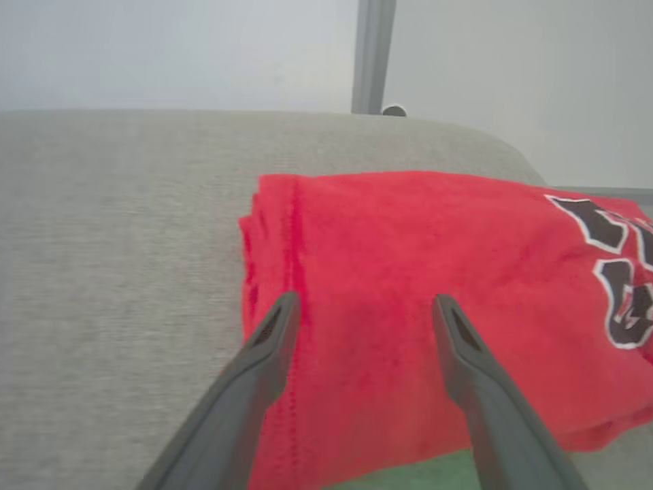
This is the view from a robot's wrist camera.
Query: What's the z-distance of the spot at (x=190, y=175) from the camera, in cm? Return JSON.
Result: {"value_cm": 23.7}
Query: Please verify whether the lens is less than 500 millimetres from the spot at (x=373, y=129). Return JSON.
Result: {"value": true}
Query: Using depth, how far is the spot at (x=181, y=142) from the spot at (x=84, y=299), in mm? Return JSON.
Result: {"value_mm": 143}
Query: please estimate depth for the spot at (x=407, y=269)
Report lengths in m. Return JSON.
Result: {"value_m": 0.162}
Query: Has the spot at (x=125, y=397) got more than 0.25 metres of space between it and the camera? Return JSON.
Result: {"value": false}
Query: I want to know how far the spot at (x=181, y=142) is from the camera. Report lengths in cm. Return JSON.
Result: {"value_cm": 26.7}
